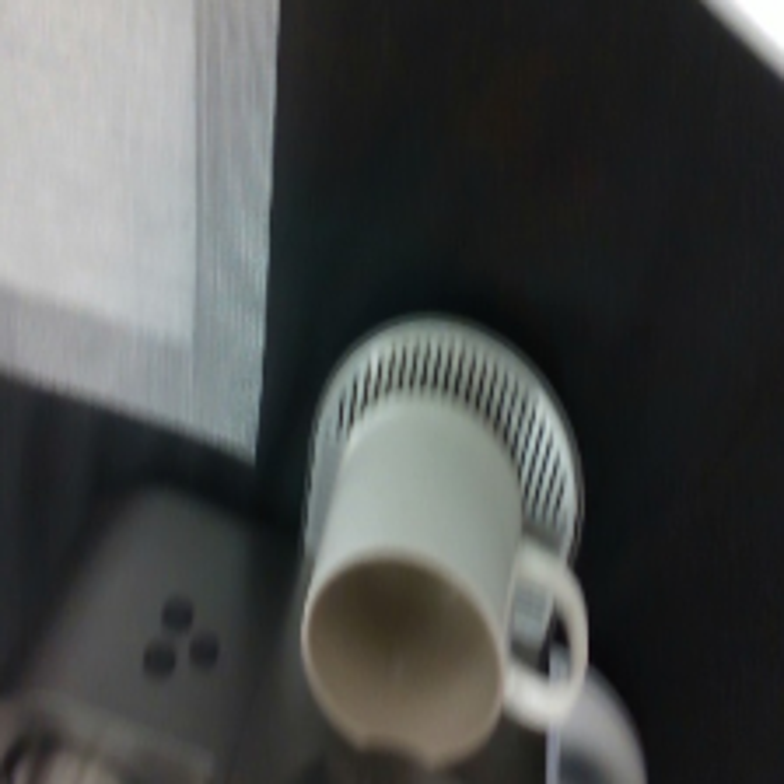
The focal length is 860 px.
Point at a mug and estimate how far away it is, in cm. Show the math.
Pixel: (421, 554)
Opposite edges: (302, 626), (521, 542)
Size in pixels = √((521 - 302)² + (626 - 542)²) = 235 px
Actual size ≈ 11.0 cm
Distance from the camera = focal length × actual size / size in pixels = 860 × 11.0 / 235 = 40.3 cm
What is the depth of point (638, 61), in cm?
38.6
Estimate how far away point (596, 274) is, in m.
0.427
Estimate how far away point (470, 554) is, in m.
0.379
